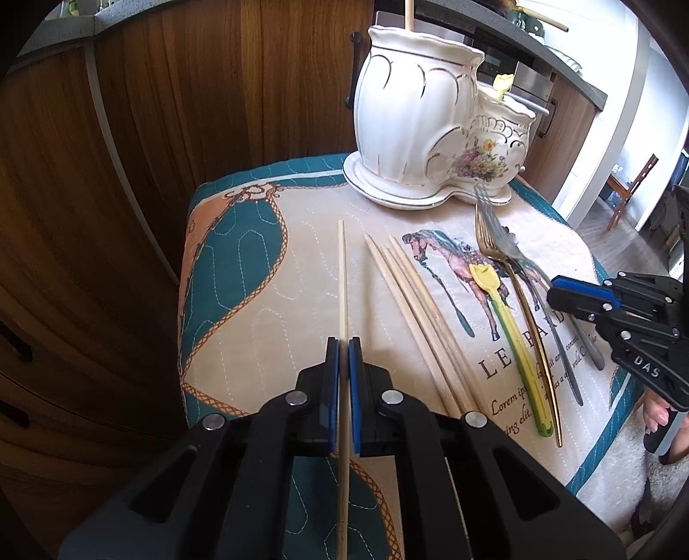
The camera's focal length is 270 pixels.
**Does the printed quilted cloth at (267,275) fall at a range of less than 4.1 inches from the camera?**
Nope.

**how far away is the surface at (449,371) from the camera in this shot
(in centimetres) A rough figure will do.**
About 14 centimetres.

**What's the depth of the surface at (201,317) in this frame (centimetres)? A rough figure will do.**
About 15 centimetres.

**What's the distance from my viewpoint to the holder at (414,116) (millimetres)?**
About 140 millimetres.

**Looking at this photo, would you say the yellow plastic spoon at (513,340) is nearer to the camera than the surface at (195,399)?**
Nope.

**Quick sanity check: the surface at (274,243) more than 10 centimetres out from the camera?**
Yep.

